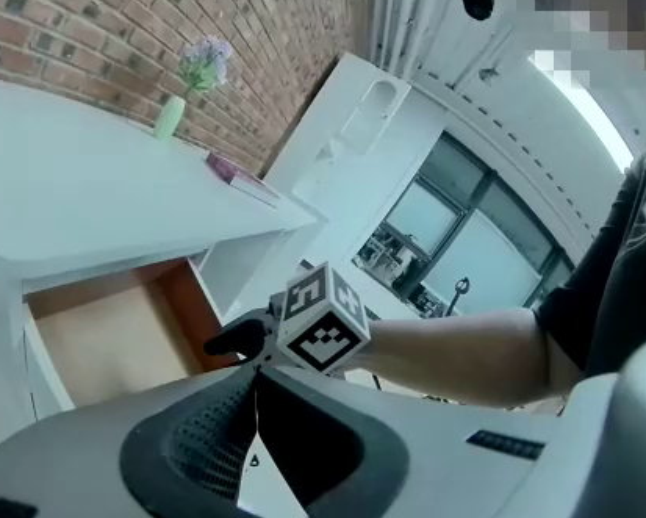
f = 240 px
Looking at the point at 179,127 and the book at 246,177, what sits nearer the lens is the book at 246,177.
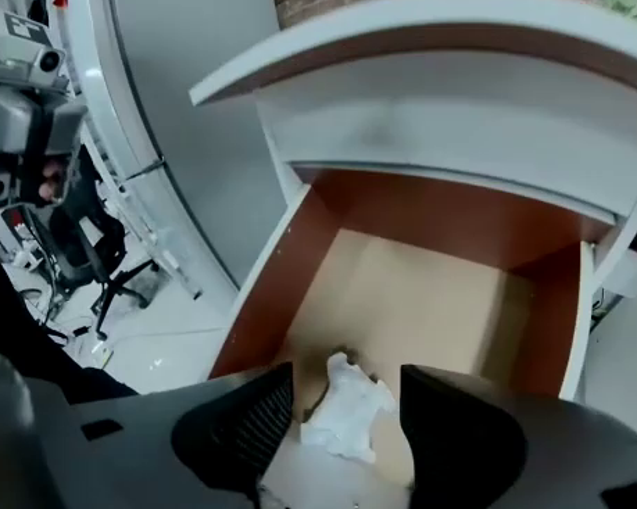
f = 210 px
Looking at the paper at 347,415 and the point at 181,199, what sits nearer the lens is the paper at 347,415.
